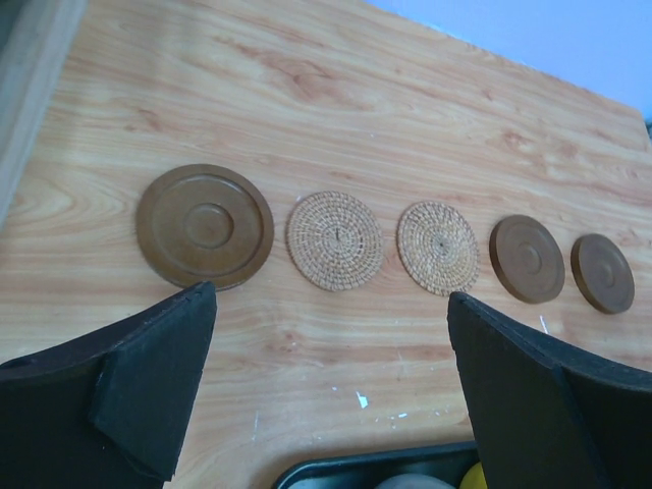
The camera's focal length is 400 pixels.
1. Does the dark brown coaster at (x=205, y=223) appear to the left or to the right of the black tray at (x=446, y=463) in the frame?
left
2. Would the tan woven coaster at (x=333, y=229) be too far for the gripper if its fingertips can move just 17 cm? Answer yes or no.
yes
3. To be placed on the dark brown coaster at (x=205, y=223), does the black tray at (x=446, y=463) have to go down or up in the frame?
up
